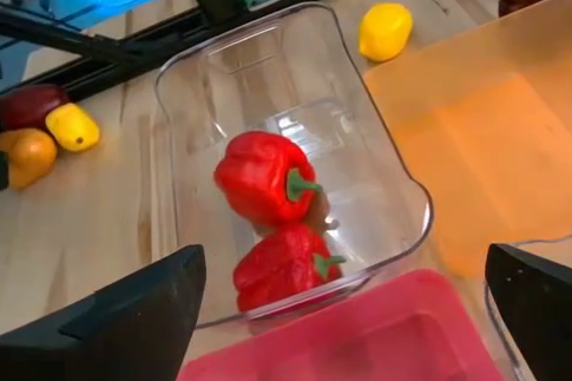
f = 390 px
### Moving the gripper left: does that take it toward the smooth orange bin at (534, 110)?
No

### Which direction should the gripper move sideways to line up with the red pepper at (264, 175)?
left

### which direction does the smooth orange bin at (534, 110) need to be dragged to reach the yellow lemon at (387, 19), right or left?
left

